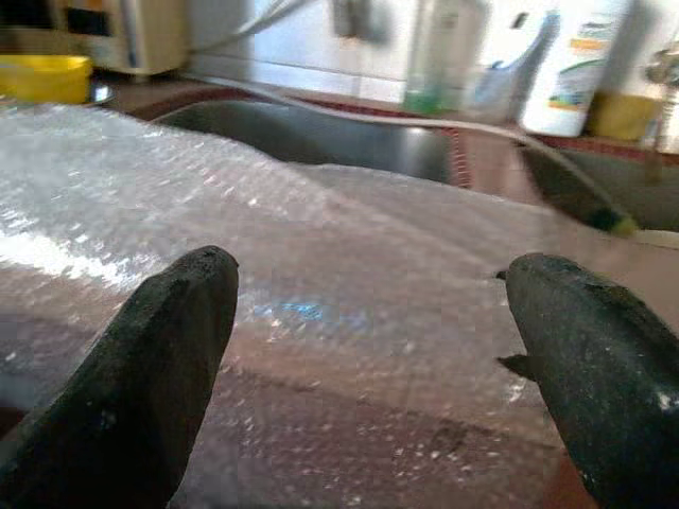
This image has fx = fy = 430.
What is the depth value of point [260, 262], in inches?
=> Around 9.9 in
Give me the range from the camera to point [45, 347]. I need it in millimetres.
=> Around 306 mm
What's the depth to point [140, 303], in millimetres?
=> Around 70 mm
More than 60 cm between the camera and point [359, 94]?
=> Yes
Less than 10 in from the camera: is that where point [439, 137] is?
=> No
